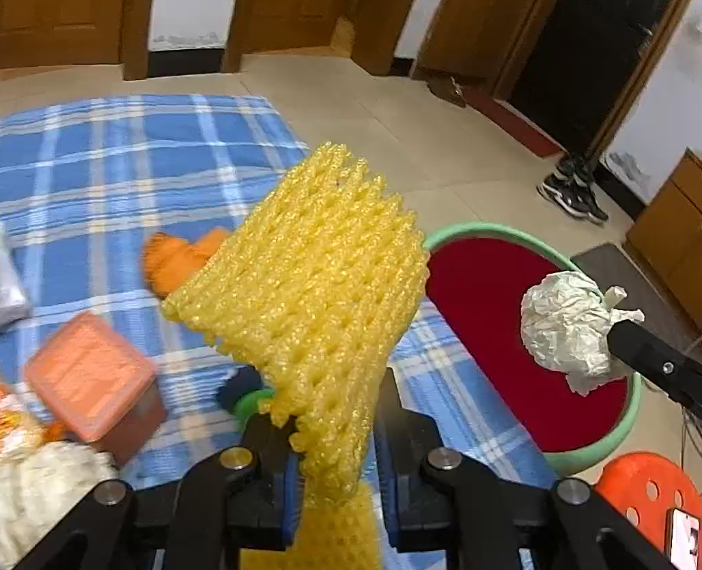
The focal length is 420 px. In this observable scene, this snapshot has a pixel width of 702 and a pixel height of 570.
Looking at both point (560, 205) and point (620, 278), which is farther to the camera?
point (560, 205)

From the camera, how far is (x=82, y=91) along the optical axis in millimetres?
1311

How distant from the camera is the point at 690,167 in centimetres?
127.4

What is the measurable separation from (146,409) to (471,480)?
0.143 m

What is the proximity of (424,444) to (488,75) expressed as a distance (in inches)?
118.81

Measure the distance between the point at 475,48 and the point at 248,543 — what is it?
2.843 meters

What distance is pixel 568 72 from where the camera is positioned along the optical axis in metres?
2.213

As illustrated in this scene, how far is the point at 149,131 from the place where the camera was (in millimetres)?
323

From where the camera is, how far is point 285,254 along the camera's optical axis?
0.102m

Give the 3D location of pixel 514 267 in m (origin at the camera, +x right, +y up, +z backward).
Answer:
(0.173, 0.017, -0.420)

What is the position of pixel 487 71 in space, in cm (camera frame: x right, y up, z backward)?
(94.6, 145.8, -250.7)

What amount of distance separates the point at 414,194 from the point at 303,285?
1.387m

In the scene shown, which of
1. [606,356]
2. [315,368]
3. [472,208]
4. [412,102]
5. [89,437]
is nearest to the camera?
[315,368]

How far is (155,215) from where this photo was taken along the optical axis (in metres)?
0.269

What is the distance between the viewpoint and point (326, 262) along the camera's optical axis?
104 millimetres

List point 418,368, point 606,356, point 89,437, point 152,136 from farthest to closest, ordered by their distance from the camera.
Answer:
point 152,136
point 418,368
point 606,356
point 89,437

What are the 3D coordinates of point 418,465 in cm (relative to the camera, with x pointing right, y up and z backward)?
(1.3, -3.5, -7.6)

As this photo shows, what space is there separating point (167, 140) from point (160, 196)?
0.073 meters

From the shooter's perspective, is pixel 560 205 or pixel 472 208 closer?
pixel 472 208

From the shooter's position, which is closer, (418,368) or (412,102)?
(418,368)

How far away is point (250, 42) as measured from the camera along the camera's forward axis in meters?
1.874

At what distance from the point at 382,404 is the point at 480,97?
2.850 metres

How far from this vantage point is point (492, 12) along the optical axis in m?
2.098
